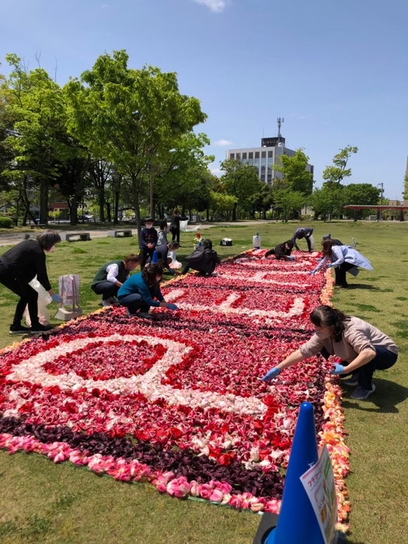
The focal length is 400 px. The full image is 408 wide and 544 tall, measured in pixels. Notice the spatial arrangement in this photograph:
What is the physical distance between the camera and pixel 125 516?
3.15 metres

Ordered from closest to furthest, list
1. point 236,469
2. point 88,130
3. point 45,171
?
point 236,469 < point 88,130 < point 45,171

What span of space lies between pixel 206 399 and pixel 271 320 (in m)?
3.83

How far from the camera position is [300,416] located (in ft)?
8.54

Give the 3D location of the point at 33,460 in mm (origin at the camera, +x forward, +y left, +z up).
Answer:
(3883, 1645, -1813)

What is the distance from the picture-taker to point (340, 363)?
5898 millimetres

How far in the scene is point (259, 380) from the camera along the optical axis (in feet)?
18.0

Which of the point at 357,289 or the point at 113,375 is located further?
the point at 357,289

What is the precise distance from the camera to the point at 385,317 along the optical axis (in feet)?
29.2

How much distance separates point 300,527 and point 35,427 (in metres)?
3.04

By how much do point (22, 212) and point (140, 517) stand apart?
7239cm

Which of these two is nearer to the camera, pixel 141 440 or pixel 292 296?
pixel 141 440

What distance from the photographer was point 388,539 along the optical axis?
2936 mm

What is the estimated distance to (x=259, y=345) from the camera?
270 inches

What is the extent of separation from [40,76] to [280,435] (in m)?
45.0

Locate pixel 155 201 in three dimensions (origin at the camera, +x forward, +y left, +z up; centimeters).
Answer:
(5572, 676, 971)

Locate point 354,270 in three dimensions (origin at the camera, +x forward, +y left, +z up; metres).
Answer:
(12.02, -4.49, 0.06)

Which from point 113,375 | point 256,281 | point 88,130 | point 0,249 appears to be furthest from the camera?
point 0,249

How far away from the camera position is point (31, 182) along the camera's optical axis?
48812mm

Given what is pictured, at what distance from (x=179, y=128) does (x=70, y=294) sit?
11.3 metres

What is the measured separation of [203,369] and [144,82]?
45.1 ft

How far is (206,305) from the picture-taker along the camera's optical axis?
9.89 meters
